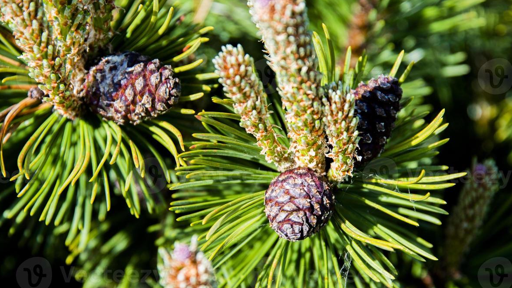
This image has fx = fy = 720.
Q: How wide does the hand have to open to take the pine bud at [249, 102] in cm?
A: Roughly 1.1 centimeters.
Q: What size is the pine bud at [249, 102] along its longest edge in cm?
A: Roughly 4.3 centimeters.
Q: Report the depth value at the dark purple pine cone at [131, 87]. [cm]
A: Roughly 24.1 centimeters.
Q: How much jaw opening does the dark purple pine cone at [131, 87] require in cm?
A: Roughly 2.4 centimeters.
